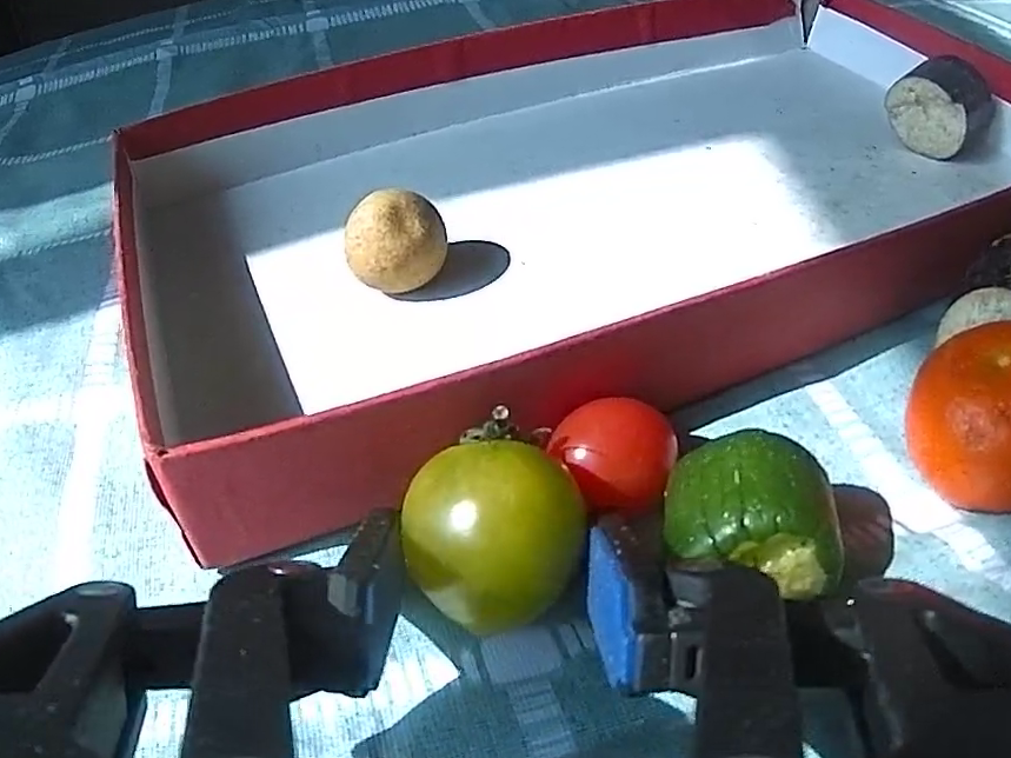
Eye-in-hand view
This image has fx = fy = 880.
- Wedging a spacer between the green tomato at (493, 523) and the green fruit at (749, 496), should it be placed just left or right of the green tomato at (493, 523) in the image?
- right
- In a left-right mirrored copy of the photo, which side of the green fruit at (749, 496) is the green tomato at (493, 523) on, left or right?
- right
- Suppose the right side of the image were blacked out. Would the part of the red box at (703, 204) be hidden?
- yes
